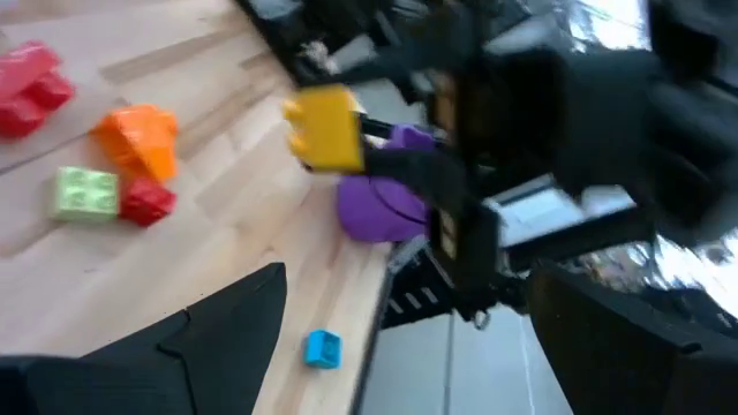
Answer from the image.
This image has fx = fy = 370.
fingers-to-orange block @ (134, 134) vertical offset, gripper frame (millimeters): 14 up
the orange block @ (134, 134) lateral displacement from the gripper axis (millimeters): 193 to the left
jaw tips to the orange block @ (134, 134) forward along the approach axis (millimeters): 190
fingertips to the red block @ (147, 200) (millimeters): 241
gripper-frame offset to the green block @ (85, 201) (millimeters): 203 to the left, 23 down and 139 forward
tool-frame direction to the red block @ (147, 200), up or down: down
